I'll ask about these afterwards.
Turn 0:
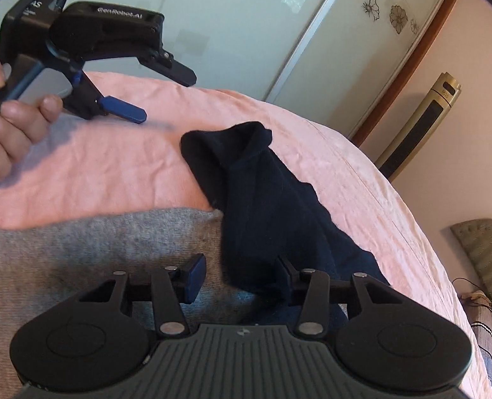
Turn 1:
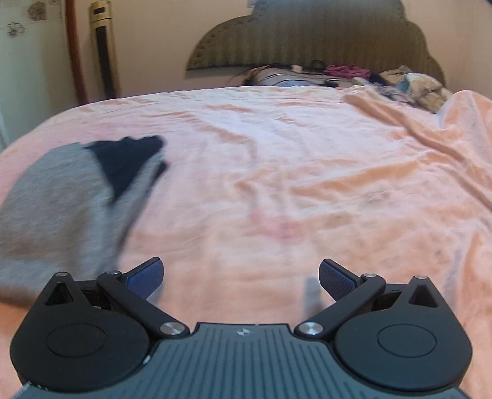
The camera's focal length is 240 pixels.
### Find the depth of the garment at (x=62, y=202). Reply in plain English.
The garment at (x=62, y=202) lies at roughly 7.3 inches from the camera.

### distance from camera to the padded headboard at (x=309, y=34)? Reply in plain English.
The camera sees the padded headboard at (x=309, y=34) at a depth of 45.8 inches.

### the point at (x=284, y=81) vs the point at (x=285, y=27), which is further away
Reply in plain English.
In this photo, of the point at (x=284, y=81) and the point at (x=285, y=27), the more distant one is the point at (x=285, y=27).

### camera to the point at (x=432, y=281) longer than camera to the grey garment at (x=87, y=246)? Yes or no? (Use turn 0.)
yes

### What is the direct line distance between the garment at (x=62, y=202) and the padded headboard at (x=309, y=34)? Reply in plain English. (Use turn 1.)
distance from the garment at (x=62, y=202) to the padded headboard at (x=309, y=34) is roughly 60.5 inches

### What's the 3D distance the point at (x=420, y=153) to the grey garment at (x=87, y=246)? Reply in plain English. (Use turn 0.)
Between the point at (x=420, y=153) and the grey garment at (x=87, y=246), the distance is 53.3 inches.

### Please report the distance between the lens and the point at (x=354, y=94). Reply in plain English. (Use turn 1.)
Looking through the camera, the point at (x=354, y=94) is about 20.3 inches away.

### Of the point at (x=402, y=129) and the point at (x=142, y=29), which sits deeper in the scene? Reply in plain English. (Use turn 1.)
For the point at (x=402, y=129) versus the point at (x=142, y=29), the deeper object is the point at (x=142, y=29).

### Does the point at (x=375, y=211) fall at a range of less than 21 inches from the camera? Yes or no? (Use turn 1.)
yes

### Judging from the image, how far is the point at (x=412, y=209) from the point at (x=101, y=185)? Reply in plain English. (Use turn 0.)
In the real scene, the point at (x=412, y=209) and the point at (x=101, y=185) are separated by 53.1 inches, point to point.

